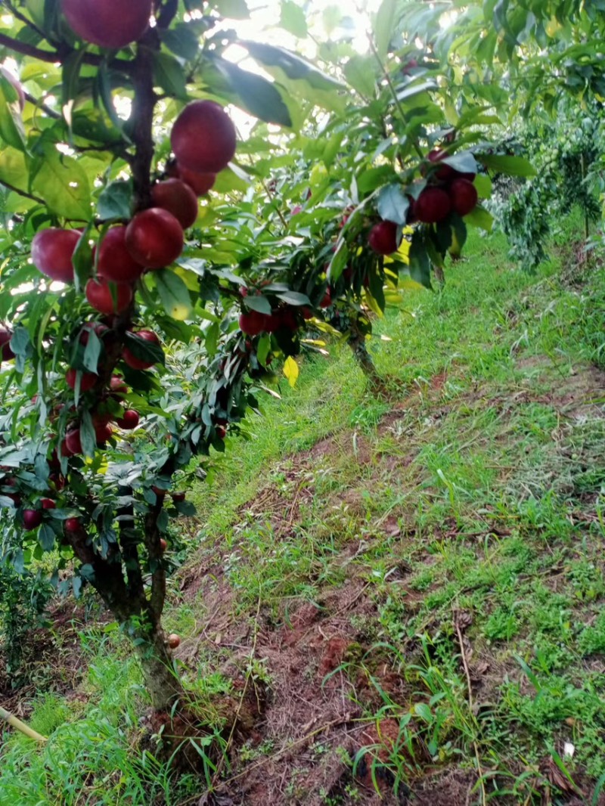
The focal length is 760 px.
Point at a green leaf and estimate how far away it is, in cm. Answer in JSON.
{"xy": [291, 65], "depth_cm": 57.8}
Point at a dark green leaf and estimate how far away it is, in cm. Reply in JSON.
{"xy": [255, 94], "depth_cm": 58.3}
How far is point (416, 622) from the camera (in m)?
1.70
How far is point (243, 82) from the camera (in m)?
0.58
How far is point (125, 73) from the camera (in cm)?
59.6
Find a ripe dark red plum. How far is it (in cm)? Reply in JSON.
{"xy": [203, 137], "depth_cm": 58.5}
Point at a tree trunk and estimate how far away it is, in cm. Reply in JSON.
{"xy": [159, 669], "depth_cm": 163.6}
